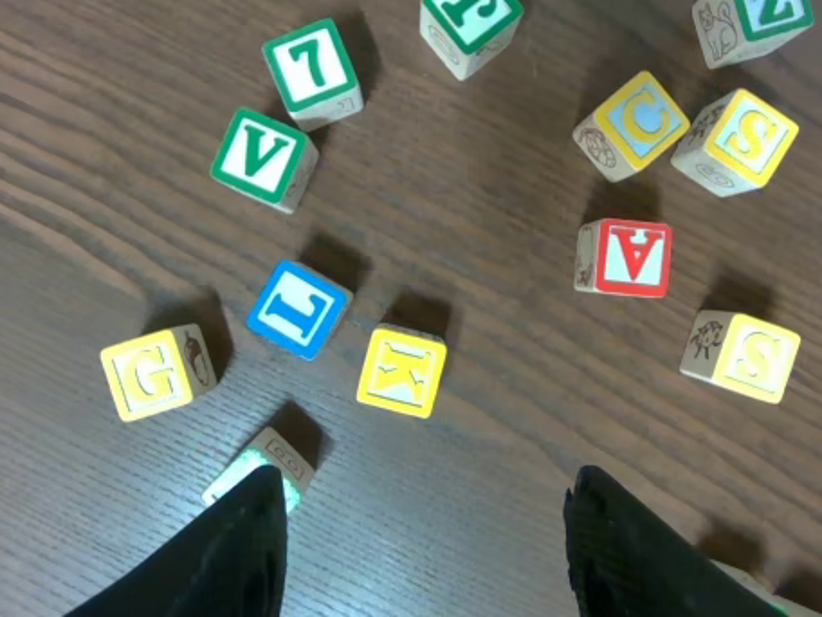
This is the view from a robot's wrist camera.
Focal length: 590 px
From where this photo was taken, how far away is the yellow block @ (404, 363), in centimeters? 22.8 cm
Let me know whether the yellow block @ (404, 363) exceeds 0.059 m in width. No
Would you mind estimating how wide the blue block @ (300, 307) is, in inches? 1.2 in
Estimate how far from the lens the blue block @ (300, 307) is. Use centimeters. 22.7 cm
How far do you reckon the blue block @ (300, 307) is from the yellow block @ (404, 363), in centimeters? 4.6 cm
